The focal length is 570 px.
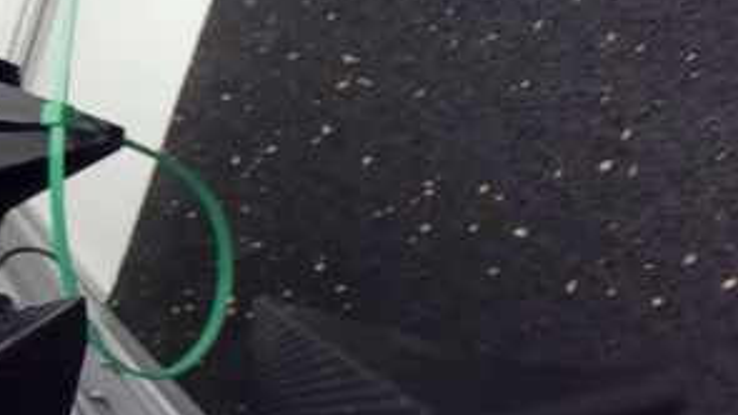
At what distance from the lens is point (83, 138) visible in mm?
137

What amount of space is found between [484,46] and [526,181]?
8.2 centimetres

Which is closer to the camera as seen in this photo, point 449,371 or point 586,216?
point 449,371

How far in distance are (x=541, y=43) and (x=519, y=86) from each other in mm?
27

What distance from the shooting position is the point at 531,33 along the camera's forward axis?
30.7 centimetres

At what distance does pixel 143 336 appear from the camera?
46.7 cm

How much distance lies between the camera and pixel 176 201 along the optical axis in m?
0.459

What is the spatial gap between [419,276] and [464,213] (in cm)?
4.5

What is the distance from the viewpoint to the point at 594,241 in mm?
283

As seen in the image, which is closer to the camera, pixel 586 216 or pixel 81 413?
pixel 586 216

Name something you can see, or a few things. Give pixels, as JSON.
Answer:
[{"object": "tie", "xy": [223, 273]}]

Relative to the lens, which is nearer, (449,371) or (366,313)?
(449,371)

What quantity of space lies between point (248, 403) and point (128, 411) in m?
0.125

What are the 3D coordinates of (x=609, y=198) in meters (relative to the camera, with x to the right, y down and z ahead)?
(0.128, -0.002, 0.280)

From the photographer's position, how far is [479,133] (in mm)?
323

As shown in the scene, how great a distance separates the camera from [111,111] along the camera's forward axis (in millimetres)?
547

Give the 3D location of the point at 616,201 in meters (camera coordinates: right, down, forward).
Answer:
(0.131, -0.001, 0.278)

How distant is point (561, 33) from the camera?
0.297 meters
